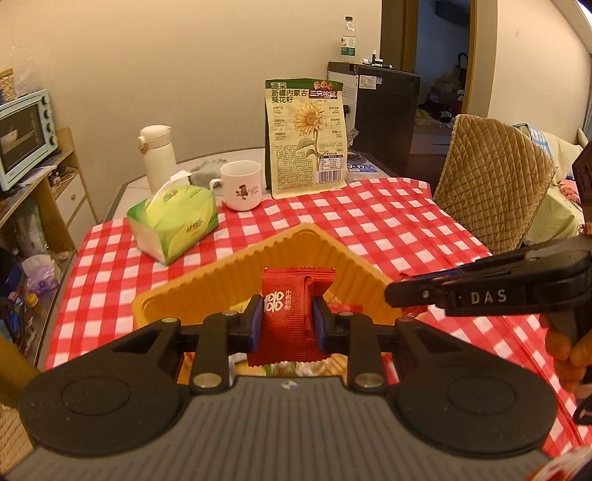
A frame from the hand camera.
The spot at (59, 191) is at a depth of thirty-three inches.
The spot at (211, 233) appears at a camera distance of twenty inches.
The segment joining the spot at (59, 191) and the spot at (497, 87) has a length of one hundred four inches.
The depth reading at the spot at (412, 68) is eighty-seven inches.
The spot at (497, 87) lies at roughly fifty-two inches from the camera.
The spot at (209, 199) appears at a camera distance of eighteen inches.
